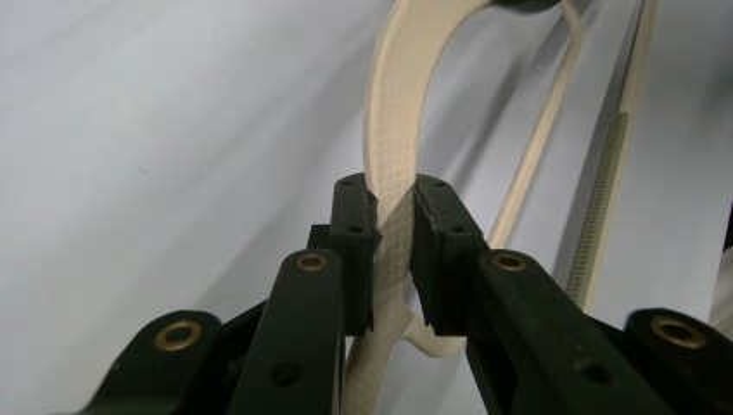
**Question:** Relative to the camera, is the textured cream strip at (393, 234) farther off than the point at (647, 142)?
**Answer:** No.

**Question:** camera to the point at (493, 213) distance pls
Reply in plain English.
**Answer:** About 15.8 centimetres.

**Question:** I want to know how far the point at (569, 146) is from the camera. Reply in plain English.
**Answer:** Maybe 18.2 centimetres.

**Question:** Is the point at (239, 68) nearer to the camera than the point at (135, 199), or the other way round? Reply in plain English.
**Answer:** the point at (135, 199)

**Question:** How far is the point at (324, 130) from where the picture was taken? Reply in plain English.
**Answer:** Around 15.4 centimetres.

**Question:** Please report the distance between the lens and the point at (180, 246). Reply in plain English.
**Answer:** 12.6 centimetres or so.

